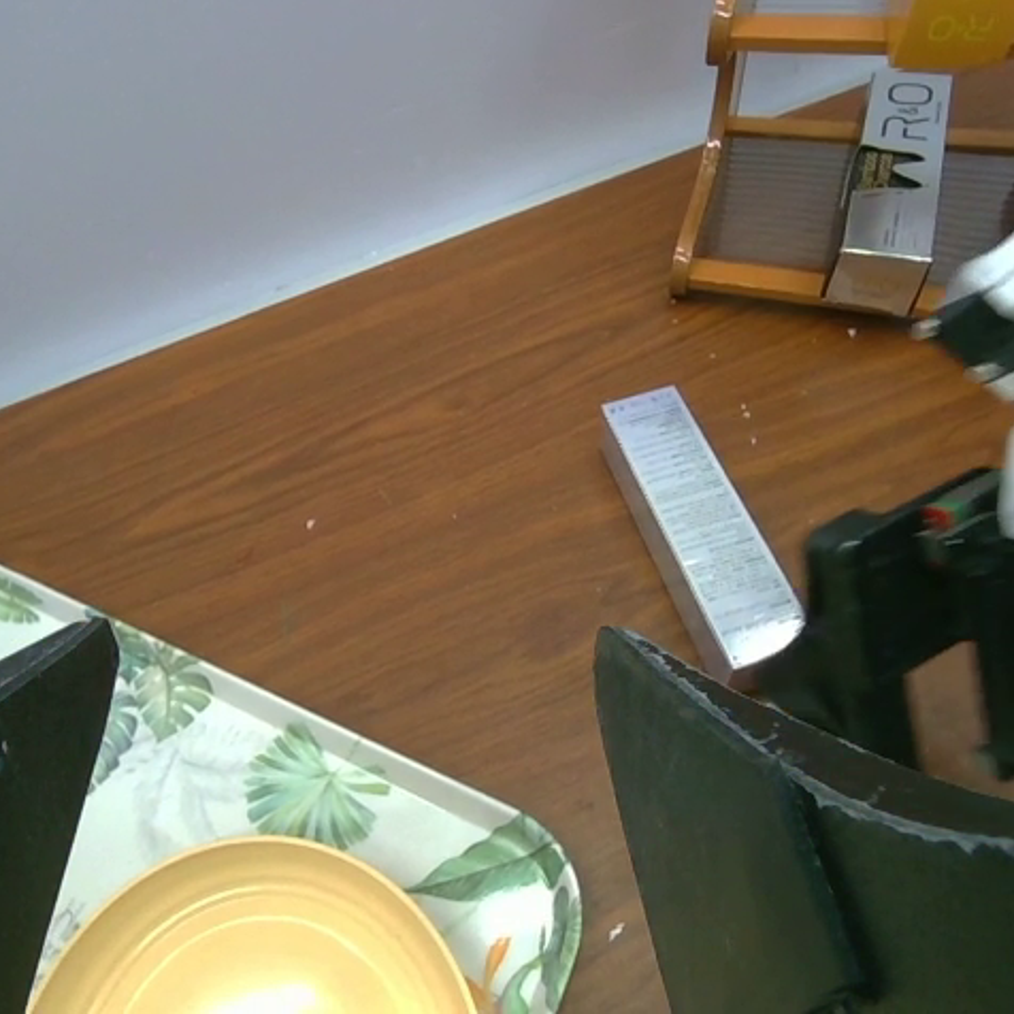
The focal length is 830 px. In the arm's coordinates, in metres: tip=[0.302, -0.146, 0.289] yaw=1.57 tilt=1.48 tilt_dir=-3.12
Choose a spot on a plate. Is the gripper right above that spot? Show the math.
Plate: at (248, 923)
Going straight down, the gripper lands at: (494, 927)
Error right in the picture: about -0.108 m
Error up in the picture: about 0.004 m
Picture right, in the arm's axes = (cos(yaw), sin(yaw)) = (cos(1.57), sin(1.57)) = (0.001, 1.000)
Picture up, in the arm's axes = (-sin(yaw), cos(yaw)) = (-1.000, 0.001)
Move = error right * picture right + error up * picture up = -0.108 * (0.001, 1.000) + 0.004 * (-1.000, 0.001) = (-0.004, -0.108) m
New position = tip + move = (0.302, -0.146) + (-0.004, -0.108) = (0.298, -0.254) m
Distance to move = sqrt((-0.004)^2 + (-0.108)^2) = 0.108 m
Lined up (within 0.02 m)? 0.108 >= 0.02, so no
